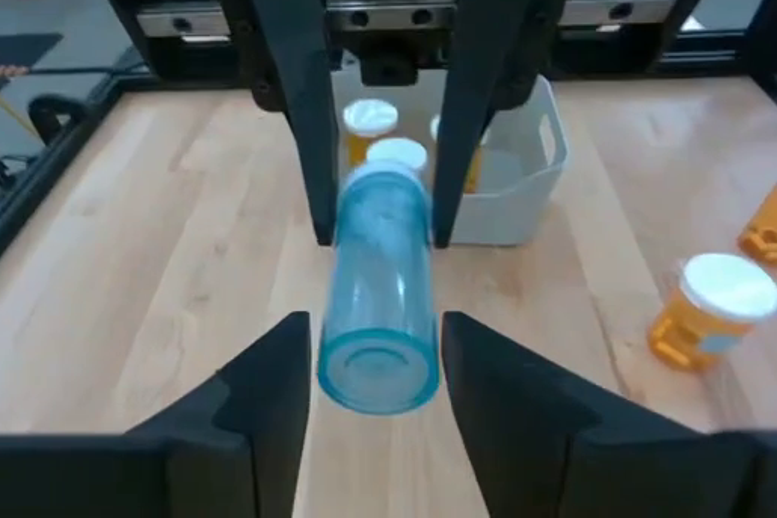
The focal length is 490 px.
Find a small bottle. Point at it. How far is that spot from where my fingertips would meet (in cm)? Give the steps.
Where the fingertips would meet: at (379, 336), depth ≈ 11.0 cm
Small bottle: at (724, 299), depth ≈ 26.0 cm
Forward = object depth − fingertip depth = 26.0 − 11.0 = 15.0 cm
Right of the fingertips ≈ 20.1 cm
Down from the fingertips ≈ 0.7 cm
Distance = √(forward² + right² + down²) = √(15.0² + 20.1² + 0.7²) = 25.1 cm
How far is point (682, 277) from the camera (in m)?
0.276
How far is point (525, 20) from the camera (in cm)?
13.7
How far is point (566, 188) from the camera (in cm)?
42.7
